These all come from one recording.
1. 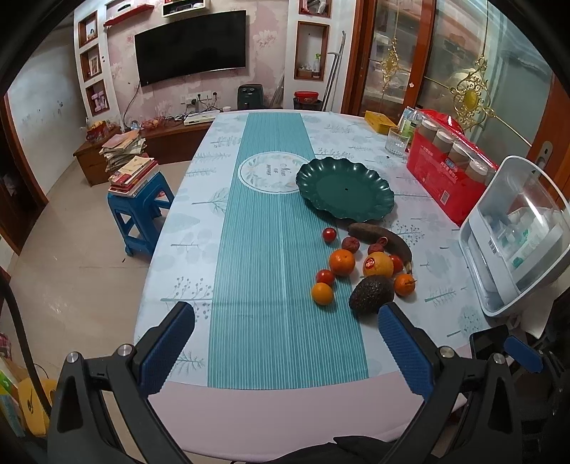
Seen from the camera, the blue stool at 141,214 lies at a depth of 948 mm.
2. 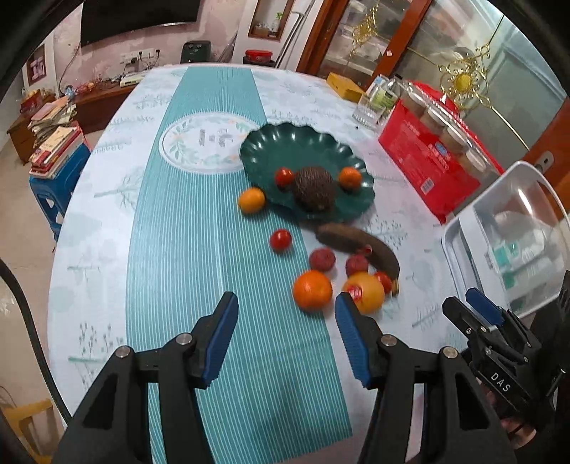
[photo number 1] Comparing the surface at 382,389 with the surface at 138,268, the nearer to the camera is the surface at 382,389.
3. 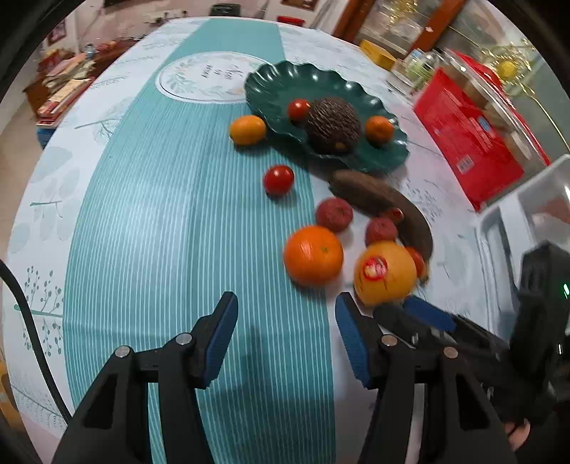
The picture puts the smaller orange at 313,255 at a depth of 147 mm.
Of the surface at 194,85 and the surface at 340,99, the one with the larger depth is the surface at 194,85.
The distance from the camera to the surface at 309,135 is 207 mm.
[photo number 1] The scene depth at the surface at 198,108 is 1816 mm.
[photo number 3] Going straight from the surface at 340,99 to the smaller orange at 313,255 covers 170 mm.
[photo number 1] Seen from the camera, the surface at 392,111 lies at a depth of 1474 mm.
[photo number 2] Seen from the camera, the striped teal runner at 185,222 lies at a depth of 263 mm.
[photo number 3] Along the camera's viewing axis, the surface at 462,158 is 309 mm out.
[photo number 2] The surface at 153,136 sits 325 mm from the camera.
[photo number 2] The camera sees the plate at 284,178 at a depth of 316 mm.
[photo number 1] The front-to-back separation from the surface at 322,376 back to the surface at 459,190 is 162 mm.
